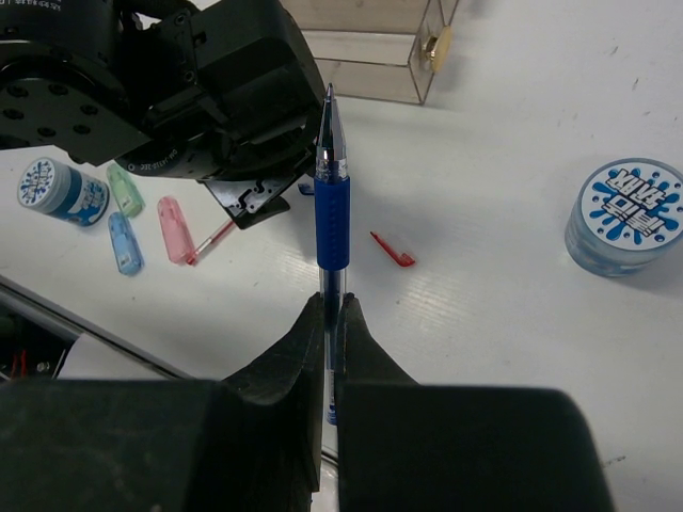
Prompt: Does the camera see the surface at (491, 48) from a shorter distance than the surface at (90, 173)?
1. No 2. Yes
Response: 2. Yes

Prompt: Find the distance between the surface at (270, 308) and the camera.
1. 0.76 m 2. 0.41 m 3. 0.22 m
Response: 2. 0.41 m

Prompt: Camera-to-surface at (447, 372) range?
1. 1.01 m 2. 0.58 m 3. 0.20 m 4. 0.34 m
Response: 4. 0.34 m

